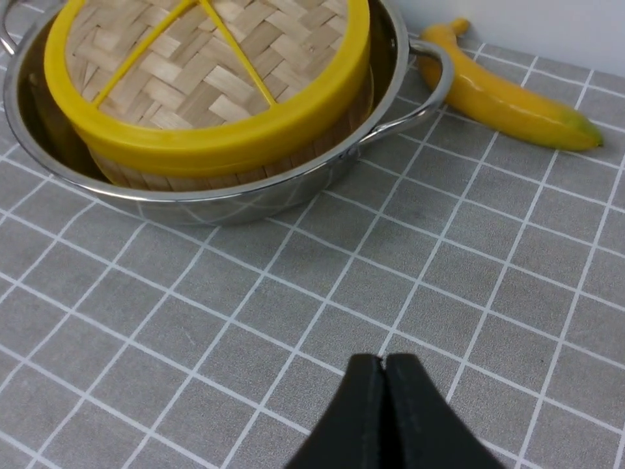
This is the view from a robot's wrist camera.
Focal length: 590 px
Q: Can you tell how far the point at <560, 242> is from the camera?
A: 39.0 centimetres
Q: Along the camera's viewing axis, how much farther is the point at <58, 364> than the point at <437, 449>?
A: 30.0 centimetres
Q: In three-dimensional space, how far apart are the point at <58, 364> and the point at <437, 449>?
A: 34.9 centimetres
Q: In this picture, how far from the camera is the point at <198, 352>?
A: 37.3 centimetres
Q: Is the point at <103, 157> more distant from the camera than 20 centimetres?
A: yes
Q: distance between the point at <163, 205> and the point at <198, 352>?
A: 9.3 centimetres
